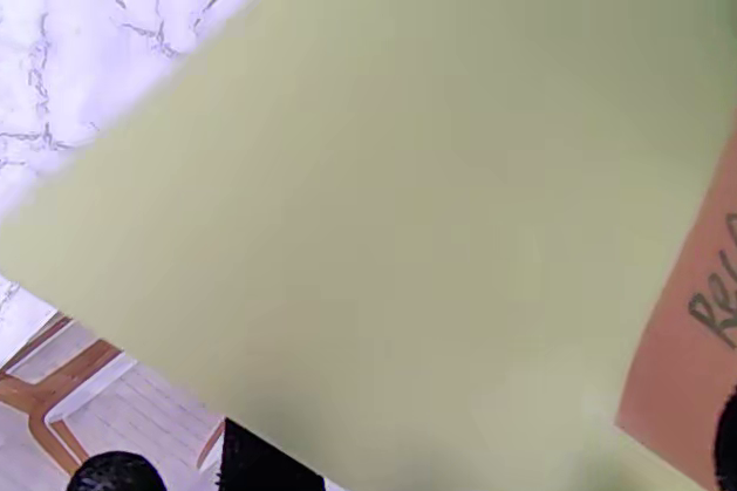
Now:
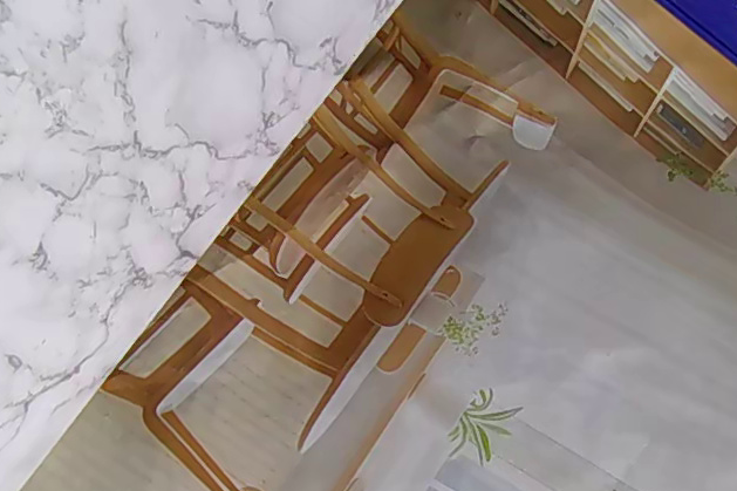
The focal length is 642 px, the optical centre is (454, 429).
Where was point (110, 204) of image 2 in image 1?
[13, 193]
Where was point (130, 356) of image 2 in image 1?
[19, 361]
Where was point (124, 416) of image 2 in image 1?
[7, 423]
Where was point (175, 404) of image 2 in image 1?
[65, 414]
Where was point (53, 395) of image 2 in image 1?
out of view
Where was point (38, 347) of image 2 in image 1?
out of view
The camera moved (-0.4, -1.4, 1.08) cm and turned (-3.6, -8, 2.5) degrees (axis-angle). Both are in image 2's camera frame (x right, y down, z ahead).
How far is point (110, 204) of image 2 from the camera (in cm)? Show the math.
Same point in image 1: (13, 193)
Lens distortion: small
Corrected for the turn = (13, 193) rotated by (3.6, 8, -2.5) degrees = (116, 184)
Shift in y = 184 - 204 = -20 px
Pixels from centre = 184 - 429 = -245 px
Depth = (focal length × move down - pixels from centre × move ahead) / shift = (642 × (-1.4) - (-245) × 1.08) / (-20) = (-898.8 - (-264.6)) / (-20) = -634.2 / (-20) = 31.7 cm
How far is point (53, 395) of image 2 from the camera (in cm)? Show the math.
Same point in image 1: out of view, so can't triangulate
Depth by eye ≈ 38.5 cm
